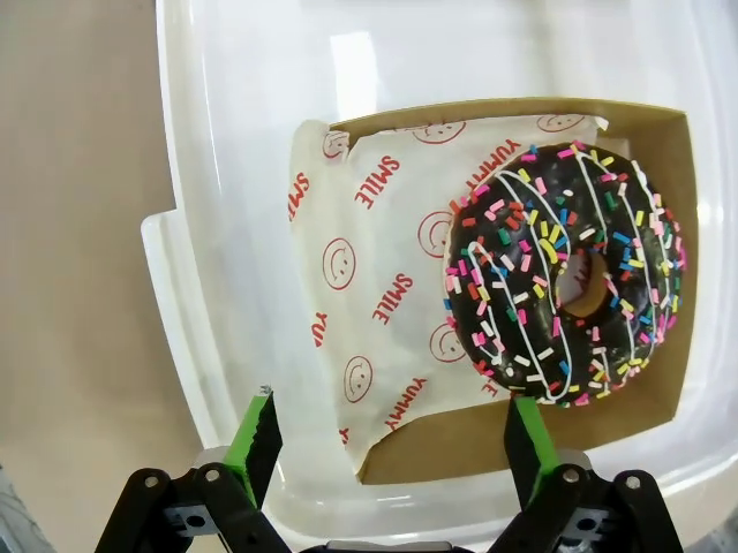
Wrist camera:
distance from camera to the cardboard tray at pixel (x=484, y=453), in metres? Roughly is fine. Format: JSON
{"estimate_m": 0.15}
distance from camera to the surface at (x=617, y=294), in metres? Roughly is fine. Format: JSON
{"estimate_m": 0.13}
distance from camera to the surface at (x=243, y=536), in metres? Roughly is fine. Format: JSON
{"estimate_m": 0.07}
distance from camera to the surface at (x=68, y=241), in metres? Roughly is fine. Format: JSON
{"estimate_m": 0.17}
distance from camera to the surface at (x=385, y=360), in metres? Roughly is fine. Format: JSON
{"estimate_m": 0.17}
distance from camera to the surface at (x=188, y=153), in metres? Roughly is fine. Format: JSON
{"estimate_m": 0.14}
